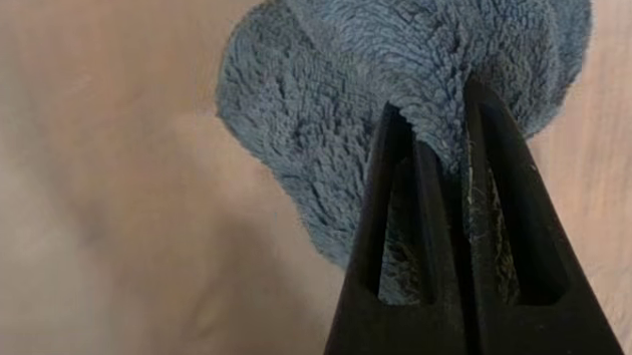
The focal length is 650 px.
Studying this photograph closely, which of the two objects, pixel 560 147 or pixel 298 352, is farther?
pixel 298 352

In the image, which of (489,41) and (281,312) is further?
(281,312)

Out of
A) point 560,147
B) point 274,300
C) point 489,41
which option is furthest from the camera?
point 274,300

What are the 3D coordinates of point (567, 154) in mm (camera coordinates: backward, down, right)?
(-371, -14, 149)

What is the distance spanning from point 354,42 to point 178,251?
308mm

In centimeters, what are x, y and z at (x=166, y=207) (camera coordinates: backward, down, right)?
(-41.0, 1.6, -8.9)

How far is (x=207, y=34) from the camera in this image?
354mm

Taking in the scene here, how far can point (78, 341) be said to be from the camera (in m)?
0.471

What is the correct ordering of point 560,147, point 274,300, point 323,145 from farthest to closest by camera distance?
point 274,300 → point 560,147 → point 323,145

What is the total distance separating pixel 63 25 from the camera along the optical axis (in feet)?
1.175

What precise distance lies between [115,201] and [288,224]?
104 millimetres

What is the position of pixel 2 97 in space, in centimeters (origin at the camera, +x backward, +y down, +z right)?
(-38.2, -4.6, -17.4)

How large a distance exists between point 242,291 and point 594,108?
249 mm

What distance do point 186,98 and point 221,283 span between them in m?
0.130

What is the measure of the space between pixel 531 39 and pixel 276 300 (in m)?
0.321

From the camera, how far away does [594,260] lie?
405 mm

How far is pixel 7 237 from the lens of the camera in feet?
1.413

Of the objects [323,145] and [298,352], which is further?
[298,352]

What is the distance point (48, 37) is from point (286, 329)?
23.4cm

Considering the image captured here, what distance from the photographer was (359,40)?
142mm

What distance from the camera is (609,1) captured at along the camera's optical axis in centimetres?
32.5

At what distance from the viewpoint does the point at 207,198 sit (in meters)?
0.405

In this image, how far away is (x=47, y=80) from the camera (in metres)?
0.375
